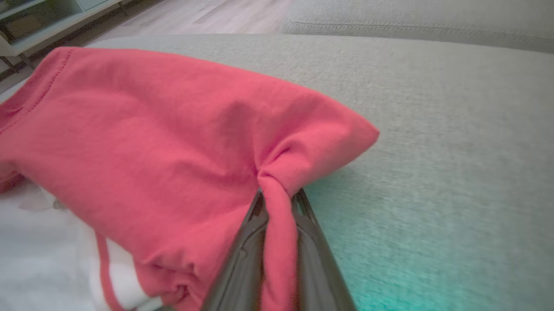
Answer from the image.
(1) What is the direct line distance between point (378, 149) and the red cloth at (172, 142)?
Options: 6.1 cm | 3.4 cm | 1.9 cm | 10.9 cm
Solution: 10.9 cm
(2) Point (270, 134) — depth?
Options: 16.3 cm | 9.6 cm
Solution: 9.6 cm
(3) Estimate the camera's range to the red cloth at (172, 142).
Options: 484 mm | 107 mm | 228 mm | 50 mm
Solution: 107 mm
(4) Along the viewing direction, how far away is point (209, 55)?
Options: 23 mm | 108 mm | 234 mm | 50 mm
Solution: 234 mm
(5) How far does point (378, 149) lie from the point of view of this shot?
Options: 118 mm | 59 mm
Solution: 118 mm
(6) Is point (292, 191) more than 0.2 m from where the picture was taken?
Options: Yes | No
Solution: No
